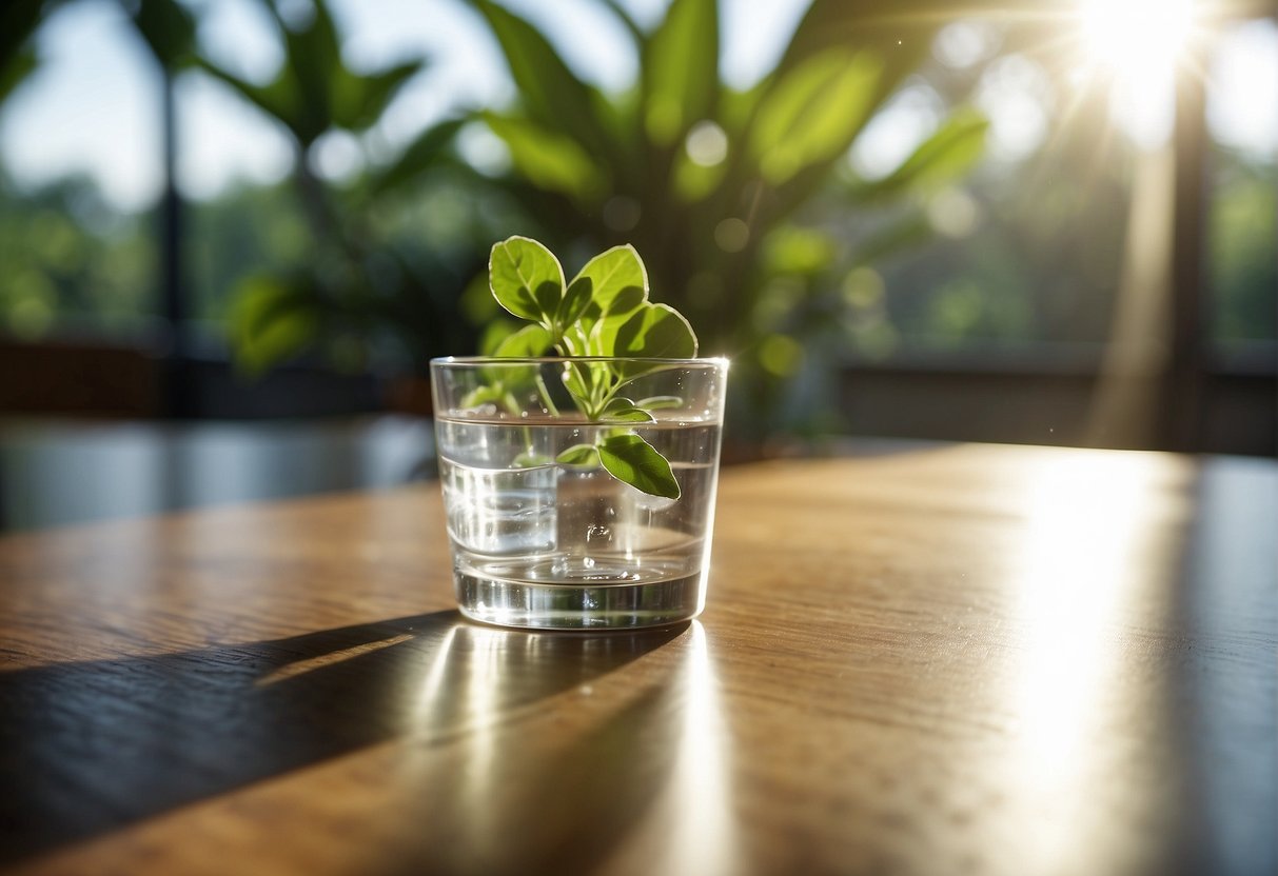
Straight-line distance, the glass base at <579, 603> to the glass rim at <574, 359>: 0.070 metres.
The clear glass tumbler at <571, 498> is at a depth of 0.514 metres.
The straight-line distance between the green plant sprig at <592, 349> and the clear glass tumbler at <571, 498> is 0.044 metres.
